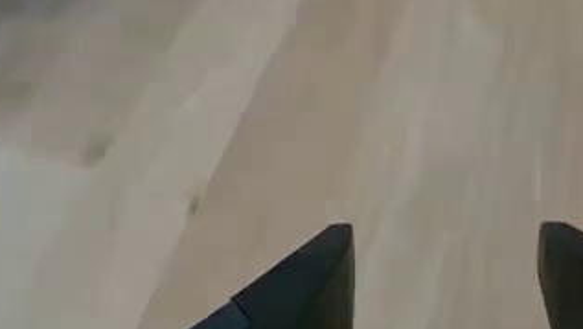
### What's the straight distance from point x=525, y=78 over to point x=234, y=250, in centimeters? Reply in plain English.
The real-world distance between point x=525, y=78 and point x=234, y=250 is approximately 13.2 centimeters.

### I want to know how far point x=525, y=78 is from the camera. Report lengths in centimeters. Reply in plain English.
Looking through the camera, point x=525, y=78 is about 22.9 centimeters away.

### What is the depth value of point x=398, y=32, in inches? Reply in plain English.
The distance between the lens and point x=398, y=32 is 10.0 inches.

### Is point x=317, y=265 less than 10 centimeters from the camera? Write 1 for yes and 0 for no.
1

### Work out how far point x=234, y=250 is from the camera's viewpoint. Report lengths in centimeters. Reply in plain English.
The camera sees point x=234, y=250 at a depth of 21.5 centimeters.

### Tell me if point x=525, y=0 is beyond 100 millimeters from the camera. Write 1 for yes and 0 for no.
1

